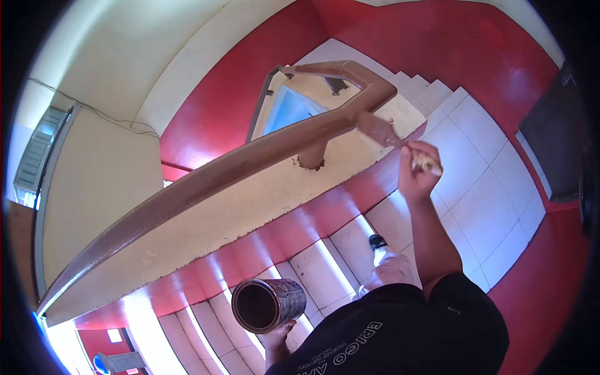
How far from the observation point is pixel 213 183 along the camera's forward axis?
300 millimetres

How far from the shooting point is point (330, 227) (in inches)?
50.48

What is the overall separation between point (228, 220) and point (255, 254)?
95.9 cm

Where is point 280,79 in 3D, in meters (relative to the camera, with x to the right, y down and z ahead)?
(-0.185, -1.017, 1.531)

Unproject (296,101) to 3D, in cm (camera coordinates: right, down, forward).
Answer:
(-4.9, -86.3, 172.2)

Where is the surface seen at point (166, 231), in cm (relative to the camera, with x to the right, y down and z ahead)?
(-31.9, 9.5, 37.0)

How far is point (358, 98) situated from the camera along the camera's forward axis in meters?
0.35

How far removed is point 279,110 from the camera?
73.22 inches

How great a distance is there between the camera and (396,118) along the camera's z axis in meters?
0.45

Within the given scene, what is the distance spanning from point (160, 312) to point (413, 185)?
1.65m

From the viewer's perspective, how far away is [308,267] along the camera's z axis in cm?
125.2

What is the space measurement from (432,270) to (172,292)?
1.44m

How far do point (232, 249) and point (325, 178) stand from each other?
107.6cm

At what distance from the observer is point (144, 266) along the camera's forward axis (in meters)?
0.32

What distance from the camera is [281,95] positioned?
1.67 meters

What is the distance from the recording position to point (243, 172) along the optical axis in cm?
31.3
